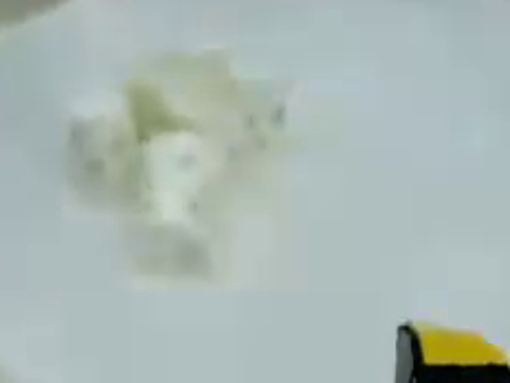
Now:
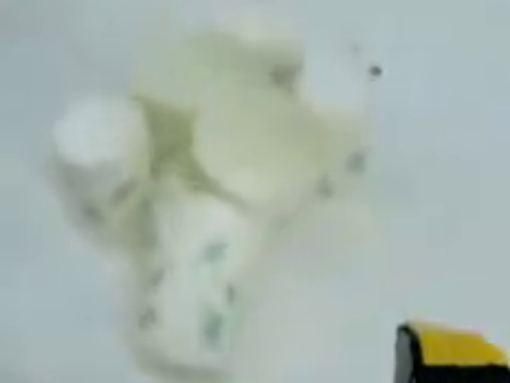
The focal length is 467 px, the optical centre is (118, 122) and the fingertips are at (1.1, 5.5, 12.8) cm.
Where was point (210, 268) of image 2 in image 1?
[186, 173]
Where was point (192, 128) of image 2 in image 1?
[162, 94]
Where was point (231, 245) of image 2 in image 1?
[199, 157]
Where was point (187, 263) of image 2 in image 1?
[168, 170]
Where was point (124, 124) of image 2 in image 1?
[115, 100]
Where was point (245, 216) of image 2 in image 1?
[206, 138]
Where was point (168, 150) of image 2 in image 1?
[149, 125]
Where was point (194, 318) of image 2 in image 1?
[179, 196]
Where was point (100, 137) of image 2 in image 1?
[100, 107]
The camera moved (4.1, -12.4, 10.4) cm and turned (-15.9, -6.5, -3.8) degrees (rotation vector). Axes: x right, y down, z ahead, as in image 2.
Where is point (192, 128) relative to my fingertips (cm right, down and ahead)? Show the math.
In image 1: (162, 94)
Lens distortion: small
With the camera's turn undone = (162, 94) rotated by (15.9, 6.5, 3.8) degrees = (227, -39)
Parallax in y = -39 - 128 = -167 px
Pixels from centre = -39 - 122 = -161 px
Depth = (focal length * move down - pixels from centre * move ahead) / parallax = (467 * (-12.4) - (-161) * 10.4) / (-167) = (-5790.8 - (-1674.4)) / (-167) = -4116.4 / (-167) = 24.6 cm
Right of the camera = (x - centre x) * depth / focal length = (192 - 118) * 24.6 / 467 = 3.9 cm
Down from the camera = (y - centre y) * depth / focal length = (128 - 122) * 24.6 / 467 = 0.3 cm
From the fingertips = (right, down, depth) - fingertips = (3.9, 0.3, 24.6) - (1.1, 5.5, 12.8) = (2.8, -5.2, 11.8) cm
Between the fingers? no
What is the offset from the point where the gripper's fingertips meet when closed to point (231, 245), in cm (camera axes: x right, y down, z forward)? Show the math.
In image 1: (199, 157)
Lens distortion: small
With the camera's turn undone = (199, 157) rotated by (15.9, 6.5, 3.8) degrees = (259, 33)
Parallax in y = 33 - 245 = -212 px
Pixels from centre = 33 - 122 = -89 px
Depth = (focal length * move down - pixels from centre * move ahead) / parallax = (467 * (-12.4) - (-89) * 10.4) / (-212) = (-5790.8 - (-925.6)) / (-212) = -4865.2 / (-212) = 22.9 cm
Right of the camera ≈ 5.8 cm
Down from the camera ≈ 6.3 cm
From the fingertips = (right, down, depth) - fingertips = (5.8, 6.3, 22.9) - (1.1, 5.5, 12.8) = (4.7, 0.8, 10.1) cm
Between the fingers? no
